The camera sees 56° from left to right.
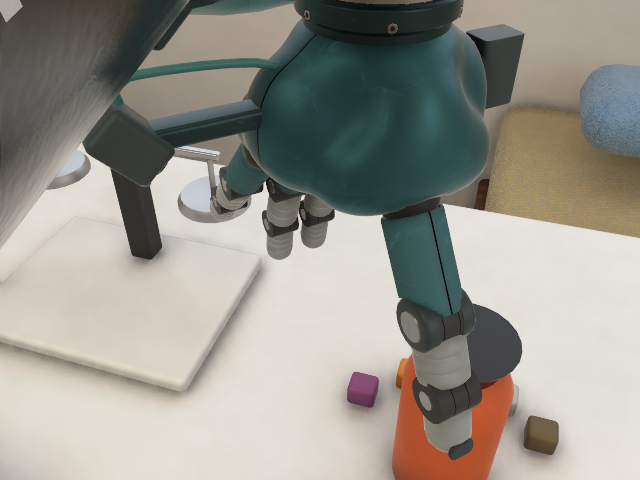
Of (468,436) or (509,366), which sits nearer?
(468,436)

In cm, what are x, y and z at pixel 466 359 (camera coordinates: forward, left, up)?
(24.0, -5.8, -4.8)

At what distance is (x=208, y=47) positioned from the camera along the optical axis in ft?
6.34

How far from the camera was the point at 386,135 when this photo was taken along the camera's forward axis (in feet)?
0.66

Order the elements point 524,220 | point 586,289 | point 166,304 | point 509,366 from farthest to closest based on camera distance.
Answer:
1. point 524,220
2. point 586,289
3. point 166,304
4. point 509,366

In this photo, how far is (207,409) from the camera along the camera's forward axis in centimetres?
55.9

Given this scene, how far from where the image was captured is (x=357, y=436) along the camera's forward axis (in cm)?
53.7

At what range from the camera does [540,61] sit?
1.65m

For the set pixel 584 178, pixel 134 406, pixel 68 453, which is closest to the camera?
pixel 68 453

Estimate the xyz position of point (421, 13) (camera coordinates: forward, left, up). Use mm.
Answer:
(191, -32, 71)

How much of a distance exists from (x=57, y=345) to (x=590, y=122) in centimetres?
114.5

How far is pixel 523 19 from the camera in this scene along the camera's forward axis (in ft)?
5.24

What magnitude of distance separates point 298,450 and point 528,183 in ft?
3.50

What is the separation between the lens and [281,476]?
1.663ft

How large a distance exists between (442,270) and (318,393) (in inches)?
14.75

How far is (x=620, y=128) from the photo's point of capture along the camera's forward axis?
125.5 centimetres

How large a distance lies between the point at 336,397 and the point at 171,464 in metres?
0.16

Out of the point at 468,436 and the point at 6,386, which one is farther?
the point at 6,386

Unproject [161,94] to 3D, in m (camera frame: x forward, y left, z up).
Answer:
(2.099, 0.551, 0.506)

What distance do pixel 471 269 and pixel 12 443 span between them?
0.51m

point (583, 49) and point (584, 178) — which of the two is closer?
point (584, 178)

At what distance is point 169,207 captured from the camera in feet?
2.67

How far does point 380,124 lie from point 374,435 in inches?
15.71
